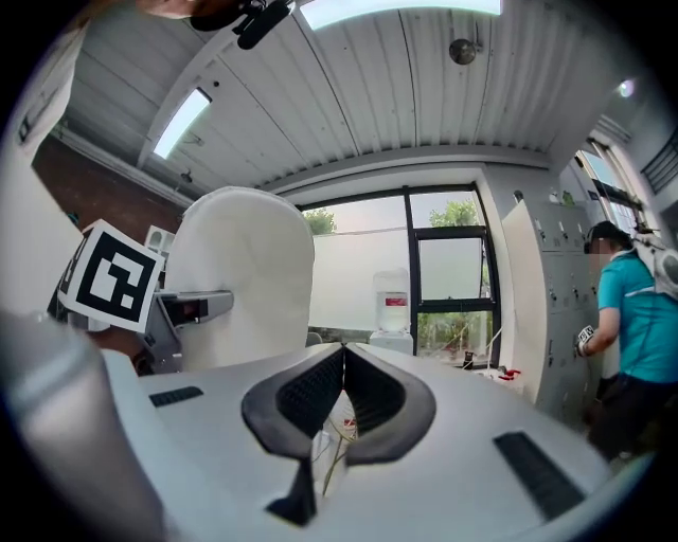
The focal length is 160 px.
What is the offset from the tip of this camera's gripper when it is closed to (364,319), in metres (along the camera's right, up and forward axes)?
(0.283, -0.532, 1.638)

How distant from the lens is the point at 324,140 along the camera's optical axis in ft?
5.23

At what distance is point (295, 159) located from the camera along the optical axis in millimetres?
1899

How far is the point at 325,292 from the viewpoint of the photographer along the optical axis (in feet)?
6.61

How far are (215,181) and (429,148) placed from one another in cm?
332.5

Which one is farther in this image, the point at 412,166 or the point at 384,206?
the point at 384,206

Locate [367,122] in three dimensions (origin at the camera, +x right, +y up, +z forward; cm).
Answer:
(27.9, 153.7, 132.6)

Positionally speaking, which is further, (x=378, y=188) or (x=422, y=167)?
(x=378, y=188)

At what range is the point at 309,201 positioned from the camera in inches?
93.98

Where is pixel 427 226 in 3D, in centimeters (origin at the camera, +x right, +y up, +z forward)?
(102.1, 48.9, 171.0)

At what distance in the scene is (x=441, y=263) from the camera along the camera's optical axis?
5.149ft

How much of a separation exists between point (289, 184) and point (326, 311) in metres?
1.88

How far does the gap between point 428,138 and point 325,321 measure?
8.214 feet

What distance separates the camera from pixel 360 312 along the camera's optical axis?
1.78m

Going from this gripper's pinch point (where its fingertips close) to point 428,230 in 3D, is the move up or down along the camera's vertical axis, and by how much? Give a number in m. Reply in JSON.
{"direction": "up", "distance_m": 0.471}

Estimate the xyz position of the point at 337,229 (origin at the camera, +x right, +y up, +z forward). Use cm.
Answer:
(-4.4, 53.2, 216.9)

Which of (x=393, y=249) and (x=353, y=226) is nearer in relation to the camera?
(x=393, y=249)

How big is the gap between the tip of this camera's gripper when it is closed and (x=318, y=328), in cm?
199.6

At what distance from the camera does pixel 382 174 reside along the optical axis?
171.8cm

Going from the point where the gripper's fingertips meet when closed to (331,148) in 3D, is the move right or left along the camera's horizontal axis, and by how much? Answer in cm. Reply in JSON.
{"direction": "left", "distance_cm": 11.2}

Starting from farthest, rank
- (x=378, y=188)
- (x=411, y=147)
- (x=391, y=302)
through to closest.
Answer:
(x=378, y=188) > (x=411, y=147) > (x=391, y=302)

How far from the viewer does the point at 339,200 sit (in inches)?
88.18

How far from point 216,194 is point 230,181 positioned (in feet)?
9.99

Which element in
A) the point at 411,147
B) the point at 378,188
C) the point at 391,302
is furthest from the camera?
the point at 378,188

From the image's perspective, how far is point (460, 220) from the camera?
158.4 cm

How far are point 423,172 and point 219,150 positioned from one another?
2.67 m

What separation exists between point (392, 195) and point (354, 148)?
76.5 centimetres
